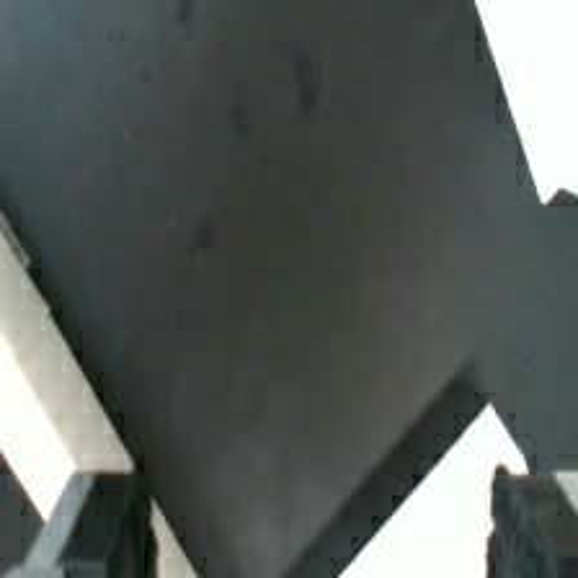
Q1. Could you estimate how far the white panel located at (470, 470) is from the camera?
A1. 212mm

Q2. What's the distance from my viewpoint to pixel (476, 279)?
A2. 196mm

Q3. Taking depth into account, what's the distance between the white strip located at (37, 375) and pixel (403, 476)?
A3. 173mm

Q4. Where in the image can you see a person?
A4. I can't spot any person.

